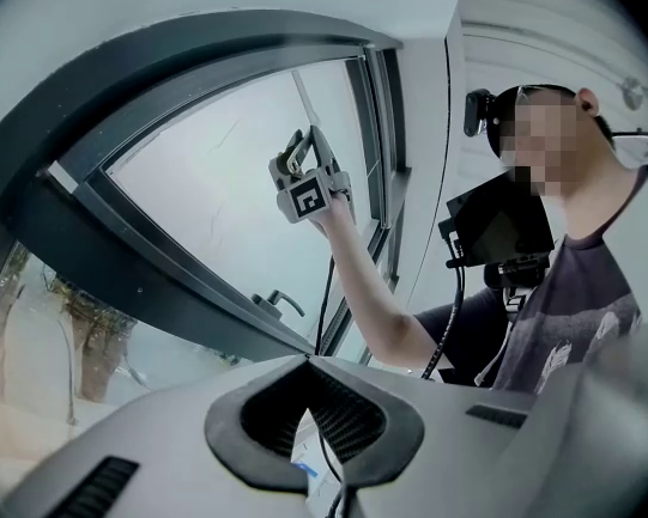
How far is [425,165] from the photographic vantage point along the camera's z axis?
1299 millimetres

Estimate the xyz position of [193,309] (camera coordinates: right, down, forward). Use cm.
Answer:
(-17.7, 6.8, 20.5)

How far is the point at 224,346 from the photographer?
26.5 centimetres

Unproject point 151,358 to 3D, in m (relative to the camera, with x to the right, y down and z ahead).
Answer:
(-0.367, 0.212, 0.256)

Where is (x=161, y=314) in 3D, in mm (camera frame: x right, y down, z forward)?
(-200, 67, 166)

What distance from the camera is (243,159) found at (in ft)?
0.933

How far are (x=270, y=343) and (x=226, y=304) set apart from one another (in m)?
0.182

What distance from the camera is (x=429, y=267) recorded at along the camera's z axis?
227.4cm

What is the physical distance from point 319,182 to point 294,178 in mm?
51

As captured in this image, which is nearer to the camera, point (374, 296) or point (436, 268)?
point (374, 296)

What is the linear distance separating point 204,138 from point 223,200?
0.105 m

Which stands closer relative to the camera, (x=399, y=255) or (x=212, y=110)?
(x=212, y=110)

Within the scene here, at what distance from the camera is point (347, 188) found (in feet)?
0.931

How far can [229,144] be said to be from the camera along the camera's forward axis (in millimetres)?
251

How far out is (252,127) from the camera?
0.279m

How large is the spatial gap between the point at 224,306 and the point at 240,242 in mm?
132

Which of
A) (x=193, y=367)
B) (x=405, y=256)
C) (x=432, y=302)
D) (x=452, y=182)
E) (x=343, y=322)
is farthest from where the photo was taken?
(x=432, y=302)

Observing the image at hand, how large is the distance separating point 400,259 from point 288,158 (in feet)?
7.449

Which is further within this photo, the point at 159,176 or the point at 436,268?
the point at 436,268

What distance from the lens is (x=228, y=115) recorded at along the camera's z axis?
0.231 m

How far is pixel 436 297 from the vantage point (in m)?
2.792

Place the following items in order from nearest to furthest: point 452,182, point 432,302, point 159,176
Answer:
point 159,176, point 452,182, point 432,302

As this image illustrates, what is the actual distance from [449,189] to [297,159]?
1679mm
